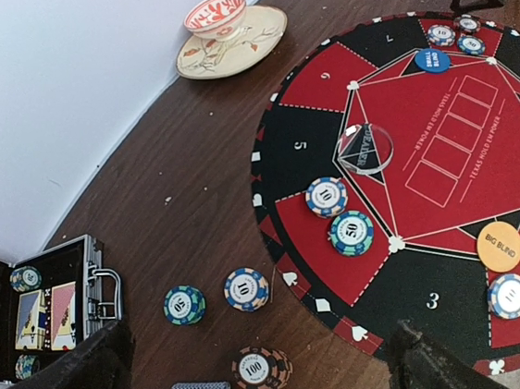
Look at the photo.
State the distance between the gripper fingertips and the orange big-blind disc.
Distance from the fingertips to the orange big-blind disc: 25.5 centimeters.

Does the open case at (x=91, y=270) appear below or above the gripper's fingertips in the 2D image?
The open case at (x=91, y=270) appears above the gripper's fingertips in the 2D image.

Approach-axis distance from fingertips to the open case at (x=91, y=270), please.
The forward distance from the fingertips along the gripper's pointing direction to the open case is 20.5 centimeters.

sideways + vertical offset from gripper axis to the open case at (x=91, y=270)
Aligning the claw with the open case at (x=91, y=270) in the gripper's frame takes 21.3 centimeters to the left and 15.8 centimeters down.

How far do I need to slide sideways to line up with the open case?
The side offset from the fingertips to the open case works out to 21.3 centimeters to the left.

